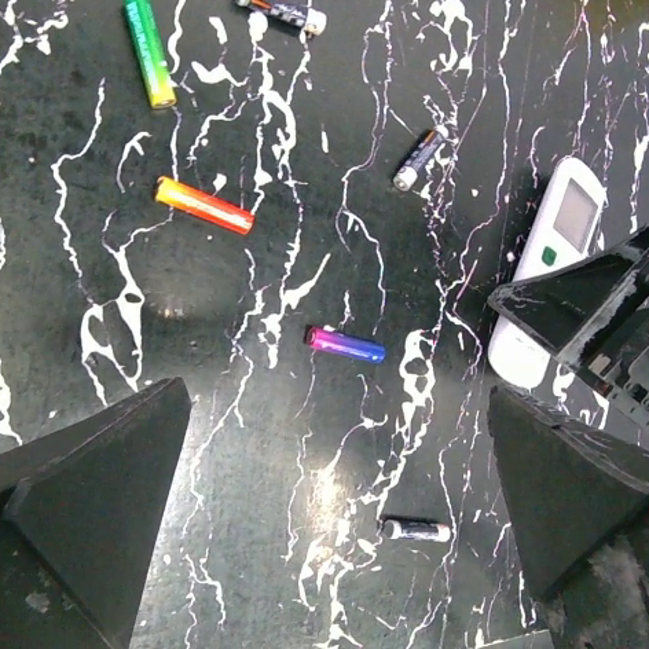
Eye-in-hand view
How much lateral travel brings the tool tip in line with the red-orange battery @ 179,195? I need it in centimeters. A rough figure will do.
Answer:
7 left
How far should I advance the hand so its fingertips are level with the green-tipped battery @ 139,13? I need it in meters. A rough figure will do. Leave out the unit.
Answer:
0.15
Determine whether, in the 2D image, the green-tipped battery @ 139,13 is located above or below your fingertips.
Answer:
above
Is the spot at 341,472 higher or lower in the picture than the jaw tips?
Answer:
lower
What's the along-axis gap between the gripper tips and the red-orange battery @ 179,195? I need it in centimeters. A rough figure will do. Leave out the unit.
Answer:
11
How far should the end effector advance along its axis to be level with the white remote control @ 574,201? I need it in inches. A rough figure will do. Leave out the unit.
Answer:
8
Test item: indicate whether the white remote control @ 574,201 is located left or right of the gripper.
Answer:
right
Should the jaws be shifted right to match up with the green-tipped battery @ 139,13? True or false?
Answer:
false
